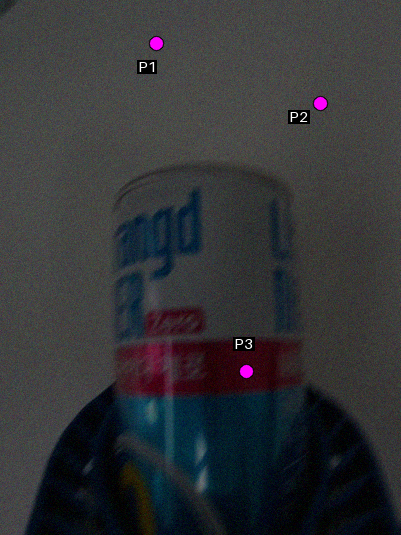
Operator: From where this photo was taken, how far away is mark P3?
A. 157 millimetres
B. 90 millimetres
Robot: B
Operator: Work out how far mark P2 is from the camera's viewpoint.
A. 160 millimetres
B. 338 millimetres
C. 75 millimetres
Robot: A
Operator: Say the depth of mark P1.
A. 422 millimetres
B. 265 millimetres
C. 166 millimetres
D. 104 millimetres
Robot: C
